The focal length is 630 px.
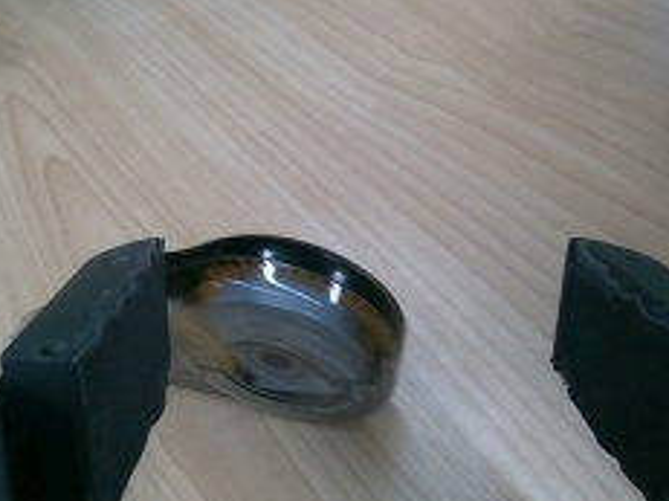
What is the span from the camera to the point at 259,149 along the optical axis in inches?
8.07

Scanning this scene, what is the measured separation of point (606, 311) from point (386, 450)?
2.62 inches

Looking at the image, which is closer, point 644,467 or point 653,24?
point 644,467

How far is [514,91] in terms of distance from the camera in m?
0.210

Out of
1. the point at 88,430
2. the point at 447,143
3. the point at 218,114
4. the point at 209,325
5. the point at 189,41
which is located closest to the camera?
the point at 88,430

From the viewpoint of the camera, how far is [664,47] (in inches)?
8.57

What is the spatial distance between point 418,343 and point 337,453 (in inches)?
1.30

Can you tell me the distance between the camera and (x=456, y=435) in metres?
0.138

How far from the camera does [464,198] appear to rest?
0.182m

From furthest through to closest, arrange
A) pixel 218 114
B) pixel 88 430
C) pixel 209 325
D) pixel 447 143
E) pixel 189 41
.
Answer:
pixel 189 41 > pixel 218 114 > pixel 447 143 > pixel 209 325 > pixel 88 430

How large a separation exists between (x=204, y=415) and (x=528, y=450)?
0.072m

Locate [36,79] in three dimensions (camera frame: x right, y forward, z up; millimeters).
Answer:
(-120, 248, 69)

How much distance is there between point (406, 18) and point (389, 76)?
3.8 centimetres

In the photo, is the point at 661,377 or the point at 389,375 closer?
the point at 661,377

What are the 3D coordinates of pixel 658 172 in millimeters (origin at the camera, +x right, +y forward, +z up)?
(92, 181, 22)

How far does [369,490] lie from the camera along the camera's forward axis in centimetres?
13.2

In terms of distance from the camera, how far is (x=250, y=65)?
23.6cm

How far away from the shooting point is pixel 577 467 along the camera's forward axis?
13.1 cm

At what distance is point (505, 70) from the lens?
0.218 meters

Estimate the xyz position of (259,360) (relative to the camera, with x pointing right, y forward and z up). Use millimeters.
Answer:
(-15, 125, -22)

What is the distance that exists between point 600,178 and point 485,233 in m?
0.039

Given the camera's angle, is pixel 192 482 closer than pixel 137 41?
Yes

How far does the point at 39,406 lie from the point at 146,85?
0.629ft
